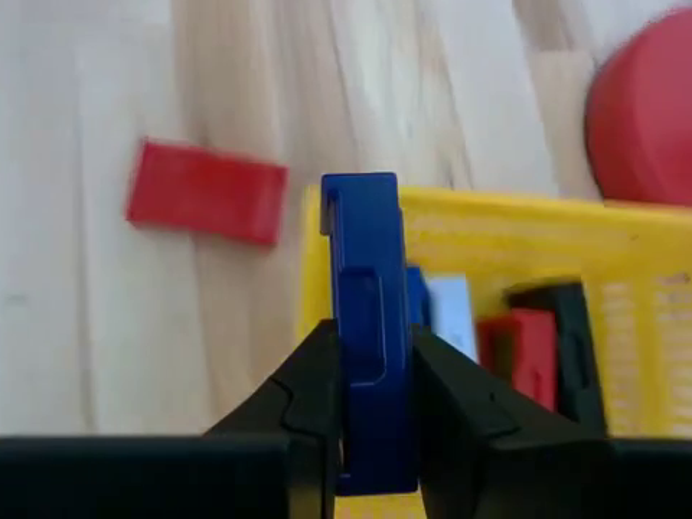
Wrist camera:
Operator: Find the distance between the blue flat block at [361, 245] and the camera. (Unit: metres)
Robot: Estimated at 0.094 m.
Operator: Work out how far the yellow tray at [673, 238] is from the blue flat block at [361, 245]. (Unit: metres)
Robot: Best guess: 0.150 m.
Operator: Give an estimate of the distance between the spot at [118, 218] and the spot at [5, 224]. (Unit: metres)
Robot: Close to 0.045 m.
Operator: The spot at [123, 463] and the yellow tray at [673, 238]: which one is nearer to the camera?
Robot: The spot at [123, 463] is closer to the camera.
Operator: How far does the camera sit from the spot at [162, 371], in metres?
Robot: 0.184 m.
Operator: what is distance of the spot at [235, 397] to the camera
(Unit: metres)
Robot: 0.187 m, roughly.
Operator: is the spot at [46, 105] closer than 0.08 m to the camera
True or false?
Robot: false
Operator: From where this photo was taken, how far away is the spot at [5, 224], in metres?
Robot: Its depth is about 0.187 m.
